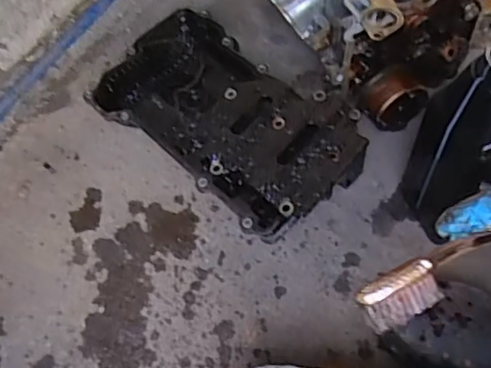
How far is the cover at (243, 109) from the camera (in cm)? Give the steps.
Endpoints: (137, 38), (330, 194)
Real size ≈ 33.9 cm
Size in pixels = √((330 − 137)² + (194 − 38)²) = 248 px
Focal length ≈ 570 px
Depth = focal length × real size ÷ size in pixels = 570 × 33.9 ÷ 248 = 77.9 cm
